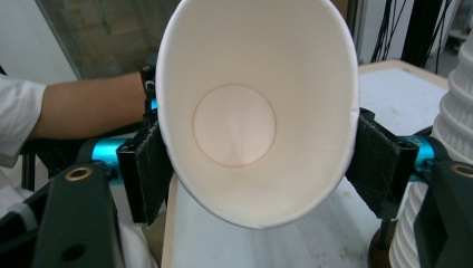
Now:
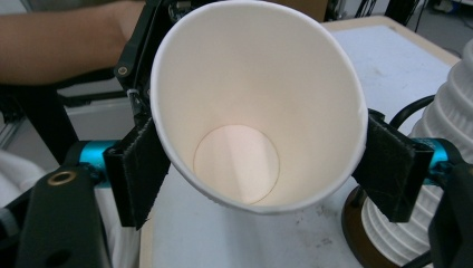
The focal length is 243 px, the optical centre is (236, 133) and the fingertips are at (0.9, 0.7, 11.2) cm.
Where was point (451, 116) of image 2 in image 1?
[448, 139]
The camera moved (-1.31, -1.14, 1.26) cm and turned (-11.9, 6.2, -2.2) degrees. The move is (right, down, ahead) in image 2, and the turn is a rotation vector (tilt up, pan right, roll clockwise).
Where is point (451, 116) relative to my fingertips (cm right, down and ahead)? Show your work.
In image 1: (448, 139)
Lens distortion: small
Without the rotation = (448, 139) rotated by (11.9, -6.2, 2.2) degrees = (408, 97)
Parallax in x = 408 − 451 = -43 px
Pixels from centre = 408 − 236 = 172 px
Depth = (focal length × move right − pixels from centre × move ahead) / parallax = (243 × (-1.31) − 172 × 1.26) / (-43) = (-318.33 − 216.72) / (-43) = -535.05 / (-43) = 12.4 cm
Right of the camera = (x − centre x) × depth / focal length = (451 − 236) × 12.4 / 243 = 11.0 cm
Down from the camera = (y − centre y) × depth / focal length = (116 − 133) × 12.4 / 243 = -0.9 cm
Offset = (right, down, depth) − fingertips = (11.0, -0.9, 12.4) − (0.9, 0.7, 11.2) = (10.1, -1.6, 1.2) cm
Would the fingertips close on that exact spot? no
